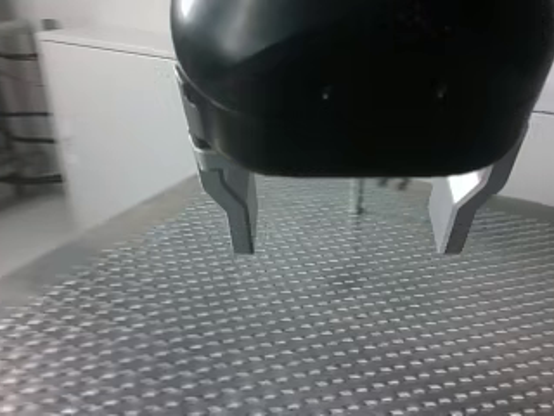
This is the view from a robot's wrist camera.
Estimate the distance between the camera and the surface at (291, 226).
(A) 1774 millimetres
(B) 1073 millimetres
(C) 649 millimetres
(C) 649 millimetres
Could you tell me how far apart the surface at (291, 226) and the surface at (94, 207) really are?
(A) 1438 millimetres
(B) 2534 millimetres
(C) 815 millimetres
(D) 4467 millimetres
(A) 1438 millimetres
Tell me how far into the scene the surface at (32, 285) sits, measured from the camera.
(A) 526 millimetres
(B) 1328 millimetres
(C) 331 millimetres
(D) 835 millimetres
(A) 526 millimetres
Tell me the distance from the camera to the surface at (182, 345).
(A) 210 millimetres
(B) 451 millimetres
(B) 451 millimetres
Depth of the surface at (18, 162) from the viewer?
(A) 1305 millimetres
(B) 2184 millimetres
(B) 2184 millimetres
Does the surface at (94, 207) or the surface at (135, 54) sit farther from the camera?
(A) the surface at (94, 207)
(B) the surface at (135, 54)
(A) the surface at (94, 207)
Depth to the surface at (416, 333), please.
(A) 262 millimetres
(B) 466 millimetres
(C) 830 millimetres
(B) 466 millimetres
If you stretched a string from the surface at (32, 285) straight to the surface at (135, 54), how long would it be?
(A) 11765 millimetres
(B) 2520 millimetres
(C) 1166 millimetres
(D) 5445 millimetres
(C) 1166 millimetres
